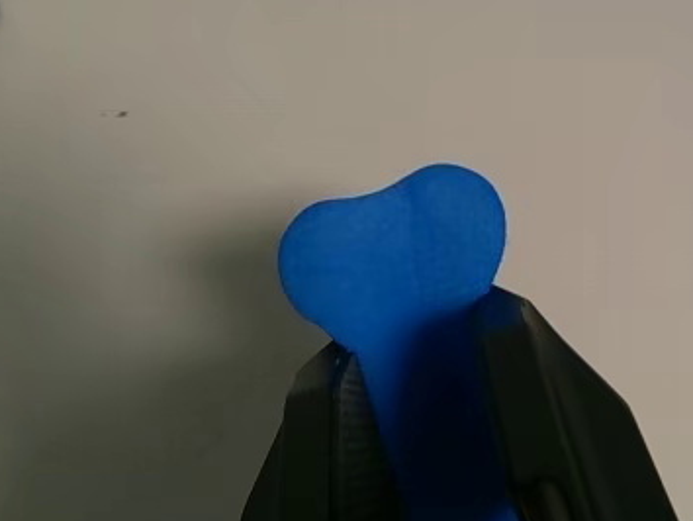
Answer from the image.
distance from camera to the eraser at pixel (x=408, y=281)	4.9 inches
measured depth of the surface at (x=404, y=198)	5.0 inches
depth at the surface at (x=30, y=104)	7.7 inches
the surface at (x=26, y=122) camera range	7.7 inches
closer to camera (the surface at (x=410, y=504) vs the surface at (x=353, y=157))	The surface at (x=410, y=504)
